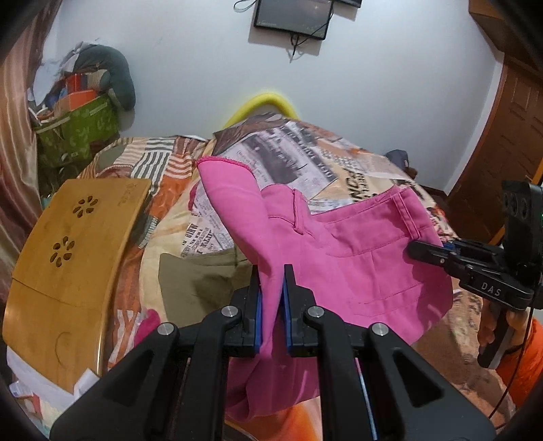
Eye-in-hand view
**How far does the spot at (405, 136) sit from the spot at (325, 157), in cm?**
139.7 cm

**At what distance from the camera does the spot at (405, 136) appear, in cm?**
136.3 cm

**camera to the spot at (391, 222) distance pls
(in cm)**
18.6 cm

